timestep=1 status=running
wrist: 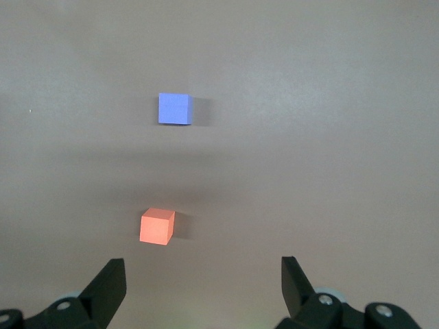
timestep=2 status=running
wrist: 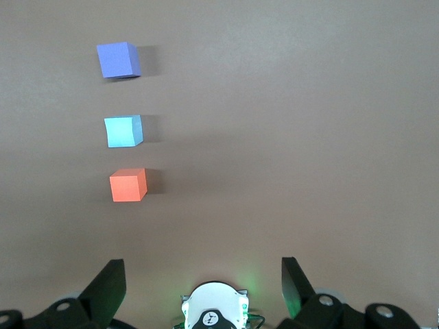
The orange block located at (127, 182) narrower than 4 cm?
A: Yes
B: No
B

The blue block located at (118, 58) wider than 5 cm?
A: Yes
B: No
A

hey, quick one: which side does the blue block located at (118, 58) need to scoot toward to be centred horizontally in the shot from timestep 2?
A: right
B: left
A

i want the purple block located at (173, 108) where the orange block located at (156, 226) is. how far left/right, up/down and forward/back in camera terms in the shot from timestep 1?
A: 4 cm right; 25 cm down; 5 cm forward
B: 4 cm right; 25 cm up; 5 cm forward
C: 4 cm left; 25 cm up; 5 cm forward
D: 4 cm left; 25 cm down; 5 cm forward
D

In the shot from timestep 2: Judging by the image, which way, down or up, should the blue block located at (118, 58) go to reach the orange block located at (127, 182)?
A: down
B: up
A

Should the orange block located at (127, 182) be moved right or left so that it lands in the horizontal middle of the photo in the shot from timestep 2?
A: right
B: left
A

